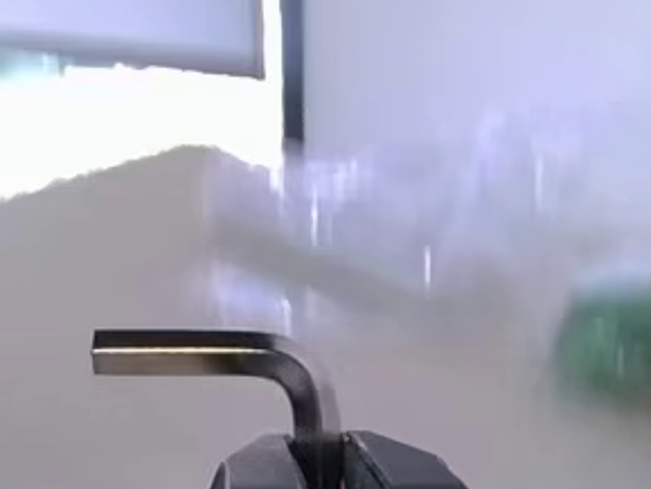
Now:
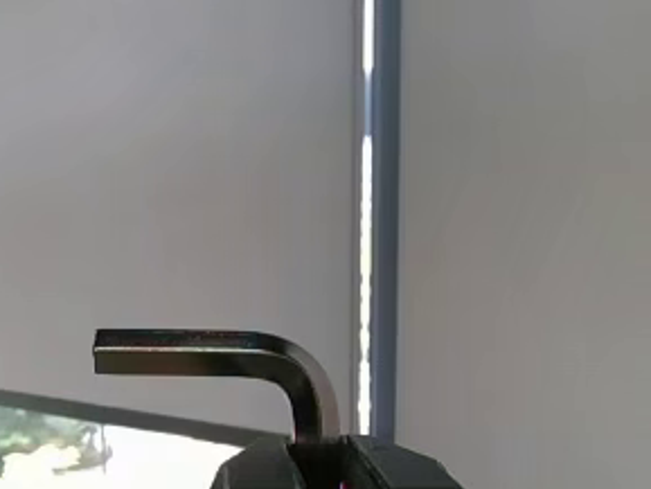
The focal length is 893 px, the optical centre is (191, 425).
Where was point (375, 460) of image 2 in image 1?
on the gripper
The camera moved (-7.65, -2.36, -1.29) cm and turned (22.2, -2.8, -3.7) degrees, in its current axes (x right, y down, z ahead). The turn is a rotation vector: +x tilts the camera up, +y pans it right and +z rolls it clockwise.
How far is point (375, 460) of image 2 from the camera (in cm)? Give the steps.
Match in image 1: it moves with the camera, so can't triangulate
Estimated depth ≈ 8.7 cm
